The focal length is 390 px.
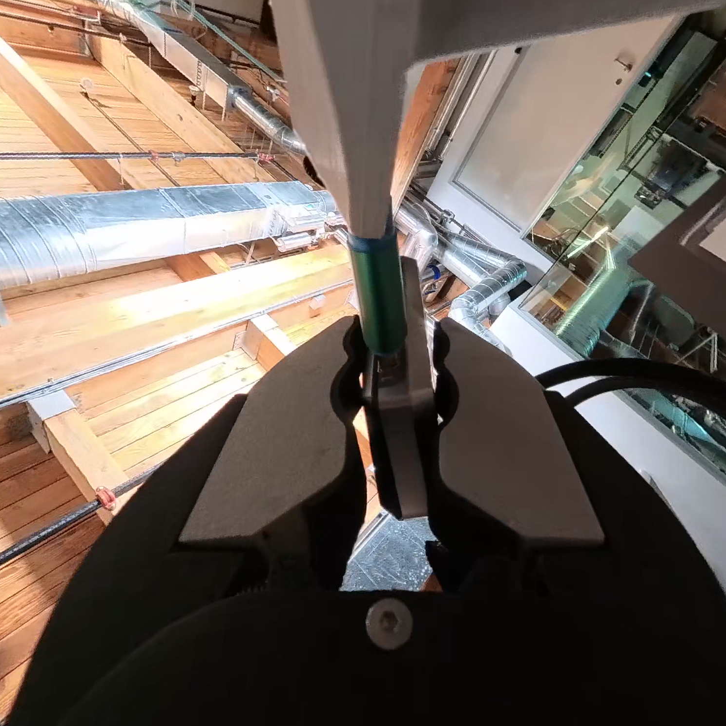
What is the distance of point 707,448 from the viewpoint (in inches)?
117.34

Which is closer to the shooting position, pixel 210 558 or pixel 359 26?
pixel 359 26

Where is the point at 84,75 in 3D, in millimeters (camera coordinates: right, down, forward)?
(-3177, -3365, 4854)

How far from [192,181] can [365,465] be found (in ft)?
11.176

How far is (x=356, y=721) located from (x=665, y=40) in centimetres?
421.2

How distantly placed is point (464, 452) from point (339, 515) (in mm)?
27

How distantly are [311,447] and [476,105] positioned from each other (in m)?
4.452

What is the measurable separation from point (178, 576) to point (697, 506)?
3.465 meters

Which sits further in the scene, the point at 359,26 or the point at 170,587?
the point at 170,587

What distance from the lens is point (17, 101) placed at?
13.074 ft

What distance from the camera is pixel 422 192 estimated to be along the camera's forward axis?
14.470 ft

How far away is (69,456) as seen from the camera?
6.481 feet

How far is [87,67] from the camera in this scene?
5017mm

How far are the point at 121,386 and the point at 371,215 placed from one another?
2.790 metres

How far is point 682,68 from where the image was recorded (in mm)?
3976

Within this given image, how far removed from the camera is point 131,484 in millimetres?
1823

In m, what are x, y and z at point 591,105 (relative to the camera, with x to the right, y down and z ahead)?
(1.954, -2.175, 3.045)

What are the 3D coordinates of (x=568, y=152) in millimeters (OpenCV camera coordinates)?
(1879, -1898, 3292)

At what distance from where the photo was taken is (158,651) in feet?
0.170

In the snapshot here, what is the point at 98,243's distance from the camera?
2.158 meters
